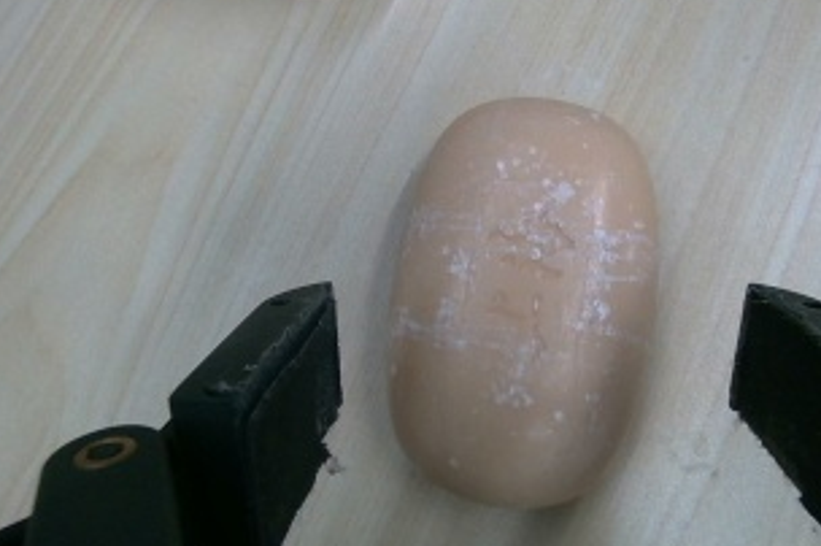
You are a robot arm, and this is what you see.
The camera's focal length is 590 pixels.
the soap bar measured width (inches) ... 2.2
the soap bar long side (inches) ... 3.5
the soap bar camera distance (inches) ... 4.8
